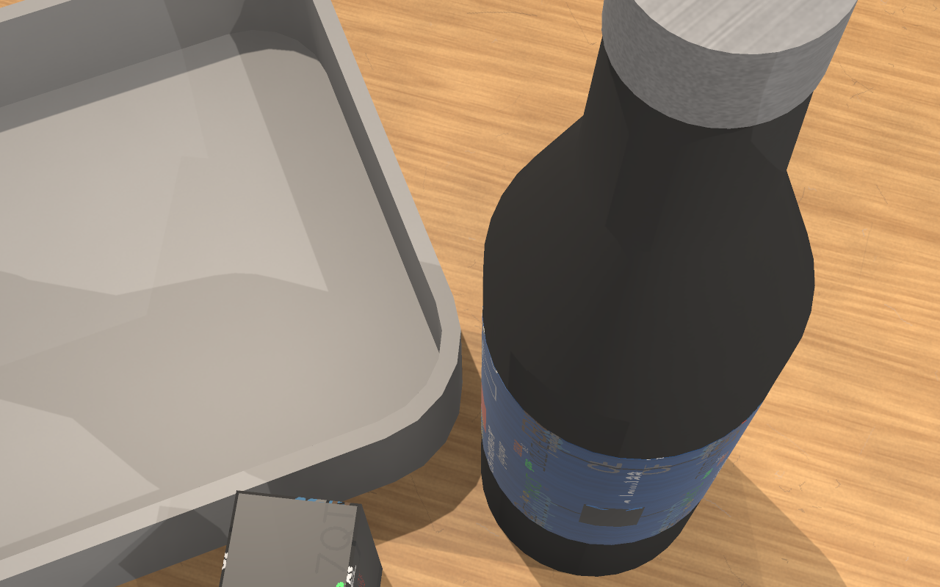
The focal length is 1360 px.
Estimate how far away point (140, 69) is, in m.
0.419
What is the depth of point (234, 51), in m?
0.422
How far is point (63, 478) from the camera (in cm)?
37.0
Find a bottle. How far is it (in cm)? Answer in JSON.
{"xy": [648, 277], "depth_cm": 20.8}
